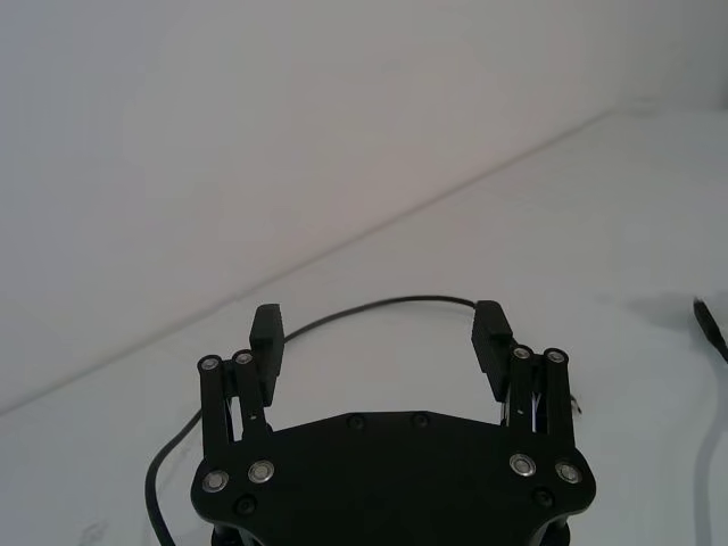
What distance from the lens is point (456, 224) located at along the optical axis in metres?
0.51

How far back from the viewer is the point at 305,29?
0.41m

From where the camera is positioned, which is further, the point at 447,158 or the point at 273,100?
the point at 447,158

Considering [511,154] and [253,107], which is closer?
[253,107]

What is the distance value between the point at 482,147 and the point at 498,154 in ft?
0.12

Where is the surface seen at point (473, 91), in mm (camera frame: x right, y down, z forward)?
(137, -226, 550)

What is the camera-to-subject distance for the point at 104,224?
1.223 ft

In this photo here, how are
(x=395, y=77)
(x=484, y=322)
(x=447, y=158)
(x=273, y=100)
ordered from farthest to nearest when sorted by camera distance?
(x=447, y=158) > (x=395, y=77) > (x=273, y=100) > (x=484, y=322)

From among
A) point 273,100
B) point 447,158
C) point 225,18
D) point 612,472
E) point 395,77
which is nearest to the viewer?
point 612,472

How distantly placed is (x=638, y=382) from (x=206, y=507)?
29.0 centimetres

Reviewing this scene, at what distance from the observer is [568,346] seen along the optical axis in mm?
324

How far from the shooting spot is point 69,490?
1.013 feet

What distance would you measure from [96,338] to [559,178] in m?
0.55

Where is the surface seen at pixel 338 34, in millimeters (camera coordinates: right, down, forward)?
(-24, -231, 428)

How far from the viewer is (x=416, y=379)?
0.32 metres

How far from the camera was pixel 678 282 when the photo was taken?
366mm

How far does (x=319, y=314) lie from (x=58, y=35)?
0.945 feet

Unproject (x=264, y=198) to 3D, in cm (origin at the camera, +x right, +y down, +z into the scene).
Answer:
(-9.8, -7.6, 44.5)

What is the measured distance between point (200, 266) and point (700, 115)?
787mm

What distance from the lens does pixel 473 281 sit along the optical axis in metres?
0.41

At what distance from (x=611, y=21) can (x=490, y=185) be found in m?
0.33

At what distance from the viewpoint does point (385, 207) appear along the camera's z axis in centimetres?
53.4

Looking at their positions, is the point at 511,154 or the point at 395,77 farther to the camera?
the point at 511,154
